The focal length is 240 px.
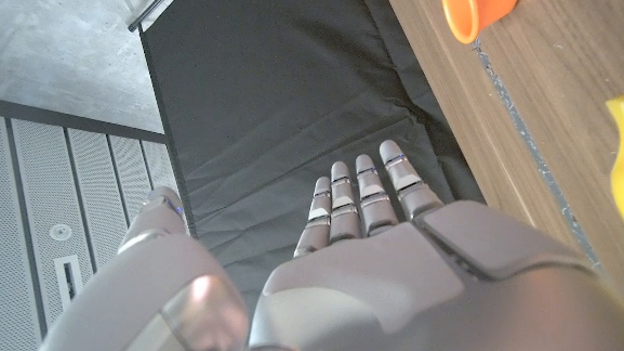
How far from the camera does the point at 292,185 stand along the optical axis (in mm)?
685

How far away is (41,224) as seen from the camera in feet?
3.54

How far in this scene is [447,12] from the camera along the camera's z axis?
253mm

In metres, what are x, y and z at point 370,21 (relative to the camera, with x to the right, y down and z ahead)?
(0.147, -0.359, 0.631)

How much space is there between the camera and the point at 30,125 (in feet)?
3.86

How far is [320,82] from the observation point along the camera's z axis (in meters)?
0.67

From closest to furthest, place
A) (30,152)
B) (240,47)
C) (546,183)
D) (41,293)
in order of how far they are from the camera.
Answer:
(546,183) < (240,47) < (41,293) < (30,152)

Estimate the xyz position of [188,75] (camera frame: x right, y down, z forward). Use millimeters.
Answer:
(-445, -329, 860)

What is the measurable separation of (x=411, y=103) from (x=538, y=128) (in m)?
0.34

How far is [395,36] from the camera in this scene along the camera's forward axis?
605 millimetres

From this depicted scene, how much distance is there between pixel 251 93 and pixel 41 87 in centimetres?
116.6

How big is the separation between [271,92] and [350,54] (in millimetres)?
244

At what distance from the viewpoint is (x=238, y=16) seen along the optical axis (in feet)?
2.59

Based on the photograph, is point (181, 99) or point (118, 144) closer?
point (181, 99)

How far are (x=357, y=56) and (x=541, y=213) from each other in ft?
1.60

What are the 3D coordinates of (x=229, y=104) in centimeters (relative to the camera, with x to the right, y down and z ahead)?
(-27.0, -21.1, 78.3)

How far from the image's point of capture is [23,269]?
98.0cm

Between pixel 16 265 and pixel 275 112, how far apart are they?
1293 mm

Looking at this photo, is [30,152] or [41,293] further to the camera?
[30,152]

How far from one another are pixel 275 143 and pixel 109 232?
4.033ft

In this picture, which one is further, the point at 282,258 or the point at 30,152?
the point at 30,152

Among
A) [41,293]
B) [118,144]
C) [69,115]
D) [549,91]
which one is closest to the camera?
[549,91]

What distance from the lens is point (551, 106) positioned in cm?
23.0
